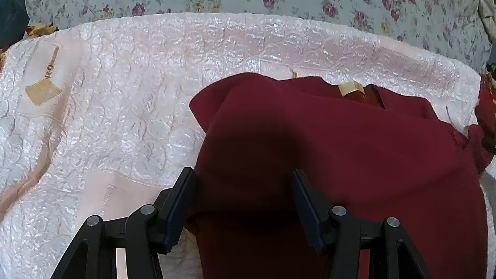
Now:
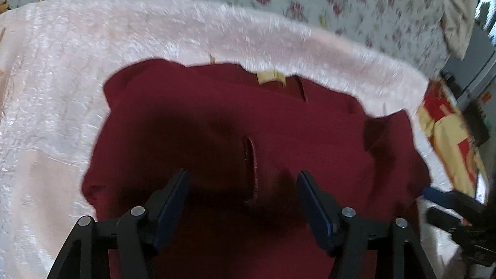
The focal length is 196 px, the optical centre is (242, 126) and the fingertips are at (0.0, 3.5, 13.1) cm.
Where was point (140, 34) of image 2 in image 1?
[218, 51]
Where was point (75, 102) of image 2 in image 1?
[155, 120]
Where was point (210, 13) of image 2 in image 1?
[287, 27]
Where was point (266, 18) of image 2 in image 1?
[340, 30]
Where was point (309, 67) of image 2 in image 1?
[381, 76]
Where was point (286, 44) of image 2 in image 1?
[360, 54]
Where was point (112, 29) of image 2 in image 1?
[186, 47]
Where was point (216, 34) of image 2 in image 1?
[295, 48]
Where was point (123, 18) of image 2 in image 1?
[197, 35]
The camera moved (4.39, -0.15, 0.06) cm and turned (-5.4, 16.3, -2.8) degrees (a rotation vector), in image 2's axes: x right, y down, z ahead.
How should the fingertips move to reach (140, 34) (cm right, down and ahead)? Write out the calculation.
Same point in image 1: (218, 51)
Lens distortion: too large to triangulate
Depth ≈ 21.6 cm
Right of the camera ≈ -13.6 cm
Down from the camera ≈ -12.3 cm
From the fingertips = (right, down, depth) - fingertips = (-13.6, -12.3, 21.6) - (0.0, 3.5, 13.1) = (-13.6, -15.8, 8.5) cm
If I closed now, would that point be between the fingertips? no
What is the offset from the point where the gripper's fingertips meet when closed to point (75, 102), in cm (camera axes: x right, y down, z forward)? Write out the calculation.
Same point in image 1: (155, 120)
Lens distortion: too large to triangulate
Depth ≈ 15.9 cm
Right of the camera ≈ -18.5 cm
Down from the camera ≈ -2.7 cm
From the fingertips = (right, down, depth) - fingertips = (-18.5, -2.7, 15.9) - (0.0, 3.5, 13.1) = (-18.5, -6.2, 2.8) cm
If I closed now, would that point be between the fingertips? no
